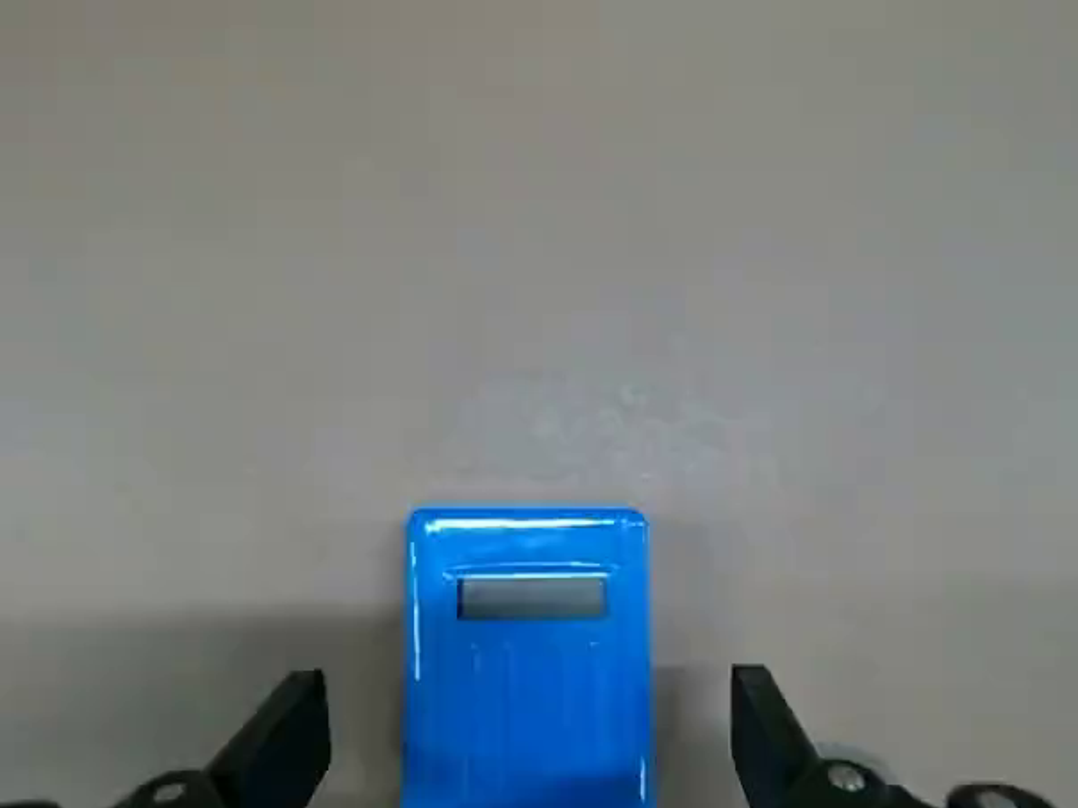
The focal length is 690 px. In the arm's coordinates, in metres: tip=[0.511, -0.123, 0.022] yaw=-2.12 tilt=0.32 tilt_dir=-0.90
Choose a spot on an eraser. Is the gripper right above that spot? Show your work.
Eraser: pixel (527, 669)
Going straight down, the gripper lands at: (535, 673)
Offset right in the image ≈ -0.002 m
Offset up in the image ≈ 0.002 m
Image right, in the arm's axes = (cos(yaw), sin(yaw)) = (cos(-2.12), sin(-2.12)) = (-0.522, -0.853)
Image up, in the arm's axes = (-sin(yaw), cos(yaw)) = (0.853, -0.522)
Move = offset right × image right + offset up × image up = -0.002 × (-0.522, -0.853) + 0.002 × (0.853, -0.522) = (0.003, 0.001) m
Goal = tip + move = (0.511, -0.123) + (0.003, 0.001) = (0.514, -0.122) m
Length of the move = √(0.003² + 0.001²) = 0.003 m
Lined up (within 0.02 m)? 0.003 < 0.02, so yes
